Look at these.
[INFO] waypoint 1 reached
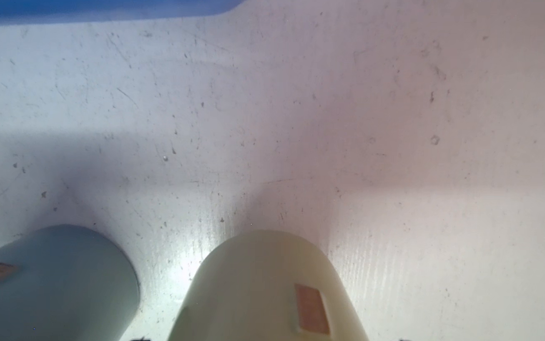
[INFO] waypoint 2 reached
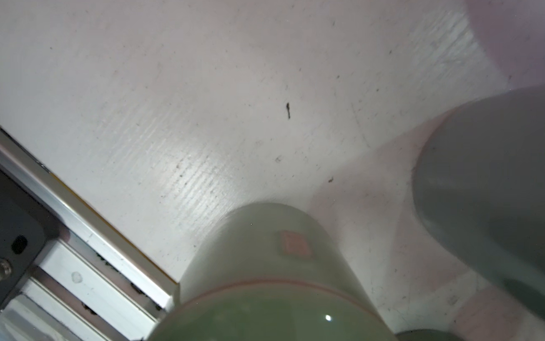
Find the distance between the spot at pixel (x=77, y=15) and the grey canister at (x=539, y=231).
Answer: 191 mm.
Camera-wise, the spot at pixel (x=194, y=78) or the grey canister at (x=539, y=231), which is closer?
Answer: The grey canister at (x=539, y=231).
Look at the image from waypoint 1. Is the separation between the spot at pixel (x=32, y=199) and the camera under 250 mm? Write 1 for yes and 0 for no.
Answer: 1
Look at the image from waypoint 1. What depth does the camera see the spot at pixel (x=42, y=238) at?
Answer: 145 mm.
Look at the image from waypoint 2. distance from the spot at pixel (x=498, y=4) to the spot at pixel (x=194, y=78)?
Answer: 143 mm.
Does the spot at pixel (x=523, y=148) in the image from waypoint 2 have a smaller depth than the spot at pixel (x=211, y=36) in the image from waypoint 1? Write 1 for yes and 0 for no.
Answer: 1
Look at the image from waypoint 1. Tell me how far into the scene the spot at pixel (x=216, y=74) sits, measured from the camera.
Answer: 150 mm.
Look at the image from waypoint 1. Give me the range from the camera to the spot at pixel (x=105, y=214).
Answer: 165 mm.
